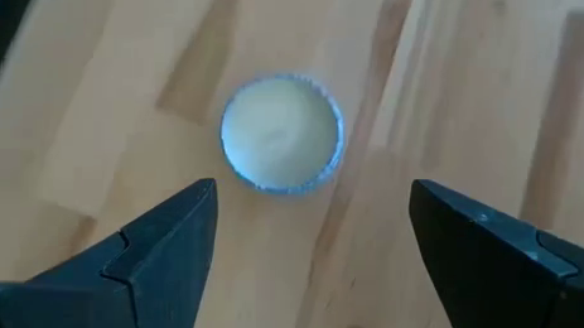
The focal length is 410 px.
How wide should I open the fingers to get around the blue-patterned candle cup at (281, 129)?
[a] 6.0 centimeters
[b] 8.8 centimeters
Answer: a
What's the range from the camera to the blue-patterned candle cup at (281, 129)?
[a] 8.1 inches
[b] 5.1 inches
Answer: a
